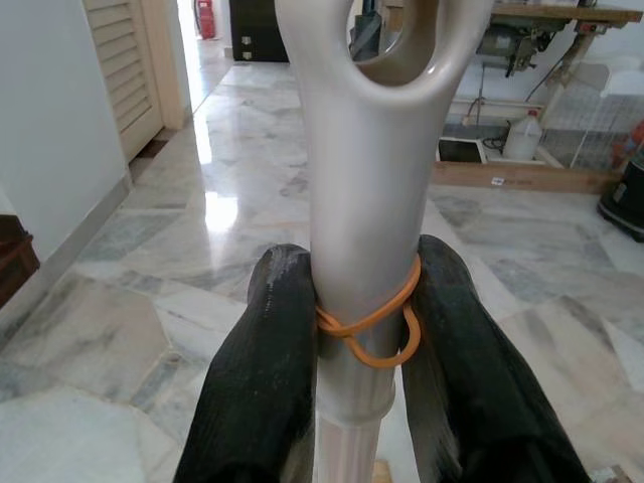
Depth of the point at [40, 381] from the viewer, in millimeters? 890
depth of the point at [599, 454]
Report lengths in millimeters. 870
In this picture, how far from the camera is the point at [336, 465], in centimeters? 12.6
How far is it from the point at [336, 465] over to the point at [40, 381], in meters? 1.018
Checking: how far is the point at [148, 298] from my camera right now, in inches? 43.3
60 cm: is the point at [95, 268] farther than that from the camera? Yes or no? yes
